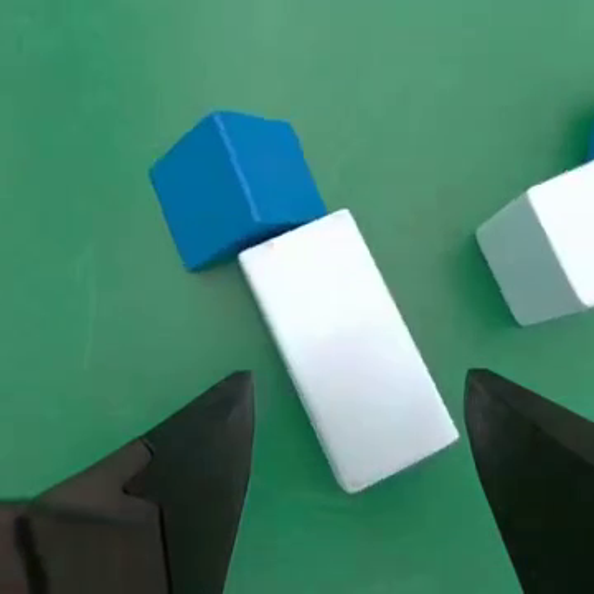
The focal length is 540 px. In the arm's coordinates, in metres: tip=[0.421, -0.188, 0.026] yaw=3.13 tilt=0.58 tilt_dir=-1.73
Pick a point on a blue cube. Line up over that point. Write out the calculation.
Blue cube: at (235, 187)
Spot straight below the gripper: (350, 393)
Error right in the image ~ -0.026 m
Error up in the image ~ 0.045 m
Image right, in the arm's axes = (cos(yaw), sin(yaw)) = (cos(3.13), sin(3.13)) = (-1.000, 0.012)
Image up, in the arm's axes = (-sin(yaw), cos(yaw)) = (-0.012, -1.000)
Move = error right * image right + error up * image up = -0.026 * (-1.000, 0.012) + 0.045 * (-0.012, -1.000) = (0.025, -0.045) m
Goal = tip + move = (0.421, -0.188) + (0.025, -0.045) = (0.446, -0.233) m
Length of the move = sqrt(0.025**2 + (-0.045)**2) = 0.051 m
Lined up before moving (within 0.02 m)? 0.051 >= 0.02, so no
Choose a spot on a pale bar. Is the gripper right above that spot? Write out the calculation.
Pale bar: at (350, 367)
Spot straight below the gripper: (350, 393)
Error right in the image ~ 0.001 m
Error up in the image ~ 0.005 m
Image right, in the arm's axes = (cos(yaw), sin(yaw)) = (cos(3.13), sin(3.13)) = (-1.000, 0.012)
Image up, in the arm's axes = (-sin(yaw), cos(yaw)) = (-0.012, -1.000)
Move = error right * image right + error up * image up = 0.001 * (-1.000, 0.012) + 0.005 * (-0.012, -1.000) = (-0.001, -0.005) m
Goal = tip + move = (0.421, -0.188) + (-0.001, -0.005) = (0.420, -0.193) m
Length of the move = sqrt((-0.001)**2 + (-0.005)**2) = 0.005 m
Lined up (within 0.02 m)? 0.005 < 0.02, so yes
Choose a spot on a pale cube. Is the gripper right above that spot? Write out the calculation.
Pale cube: at (586, 235)
Spot straight below the gripper: (350, 393)
Error right in the image ~ 0.049 m
Error up in the image ~ 0.033 m
Image right, in the arm's axes = (cos(yaw), sin(yaw)) = (cos(3.13), sin(3.13)) = (-1.000, 0.012)
Image up, in the arm's axes = (-sin(yaw), cos(yaw)) = (-0.012, -1.000)
Move = error right * image right + error up * image up = 0.049 * (-1.000, 0.012) + 0.033 * (-0.012, -1.000) = (-0.049, -0.032) m
Goal = tip + move = (0.421, -0.188) + (-0.049, -0.032) = (0.372, -0.220) m
Length of the move = sqrt((-0.049)**2 + (-0.032)**2) = 0.059 m
Lined up (within 0.02 m)? 0.059 >= 0.02, so no
